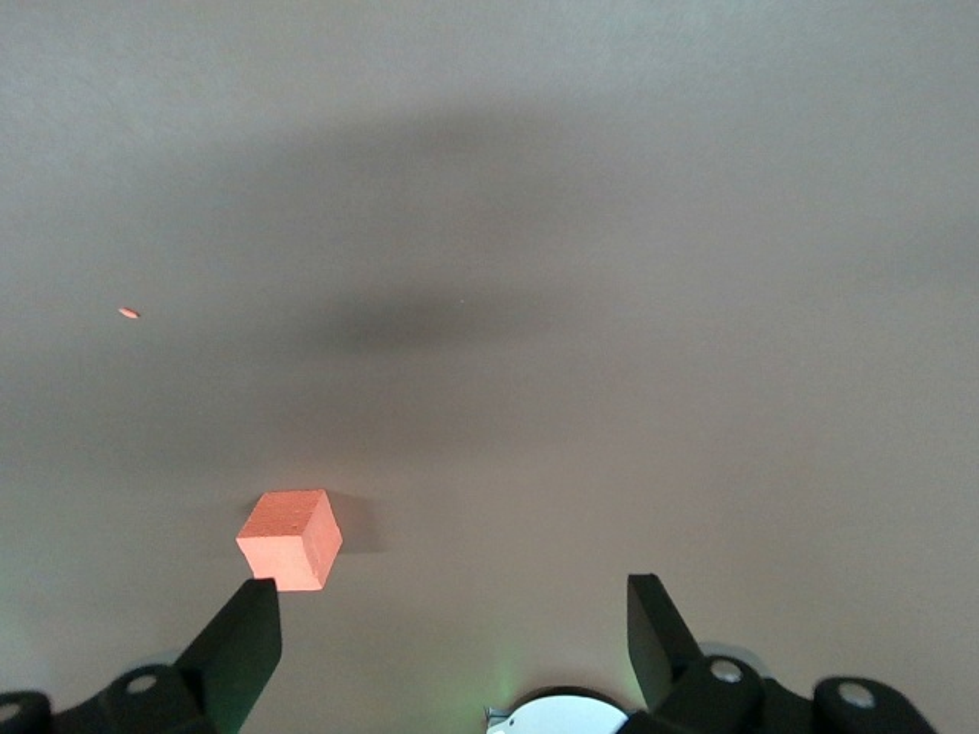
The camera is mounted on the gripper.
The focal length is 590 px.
As seen in the frame, on which horizontal side of the orange block at (292, 540) are the fingertips? right
Moving the tiny orange crumb at (132, 315) horizontally to reach the orange block at (292, 540): right or left? right
To head to the orange block at (292, 540), should the tiny orange crumb at (132, 315) move down or up in the image? down
